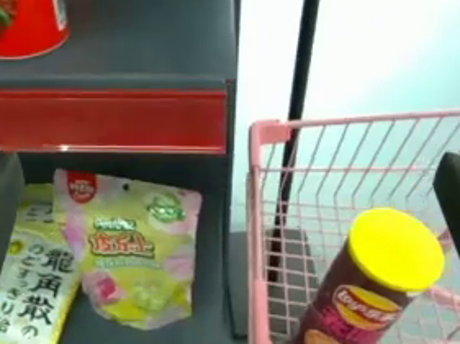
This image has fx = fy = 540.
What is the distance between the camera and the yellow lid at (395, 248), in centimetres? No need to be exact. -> 38 centimetres.
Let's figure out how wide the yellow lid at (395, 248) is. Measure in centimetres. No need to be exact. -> 7 centimetres.
